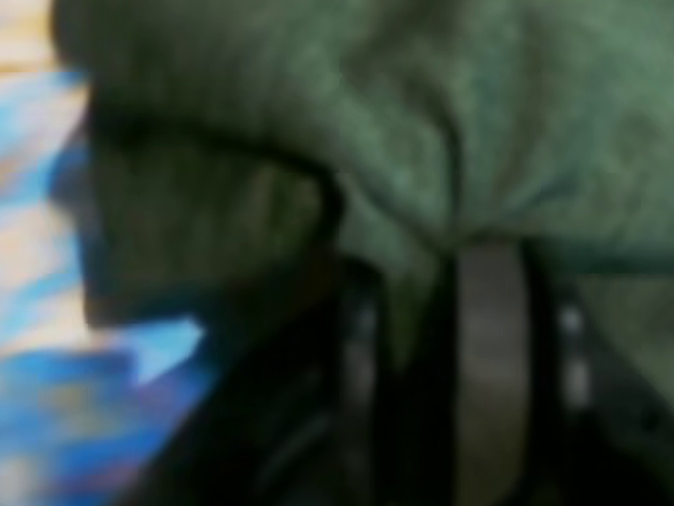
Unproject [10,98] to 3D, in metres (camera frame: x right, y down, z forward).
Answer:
(-0.059, -0.028, 0.173)

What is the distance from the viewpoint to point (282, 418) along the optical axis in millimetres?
86

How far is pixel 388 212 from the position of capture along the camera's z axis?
0.391 ft

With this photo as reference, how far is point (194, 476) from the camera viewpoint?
0.257 feet

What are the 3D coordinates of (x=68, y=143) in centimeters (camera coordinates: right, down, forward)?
(-4.9, -2.0, 17.2)

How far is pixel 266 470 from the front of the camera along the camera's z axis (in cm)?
8.0

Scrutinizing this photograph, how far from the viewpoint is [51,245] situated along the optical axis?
170 mm

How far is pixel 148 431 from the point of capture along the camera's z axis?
0.165m

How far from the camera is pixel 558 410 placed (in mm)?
89

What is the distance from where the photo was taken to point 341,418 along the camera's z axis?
91 millimetres

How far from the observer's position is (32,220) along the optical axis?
6.69 inches

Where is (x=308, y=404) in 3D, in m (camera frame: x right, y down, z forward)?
(-0.003, 0.016, 0.090)
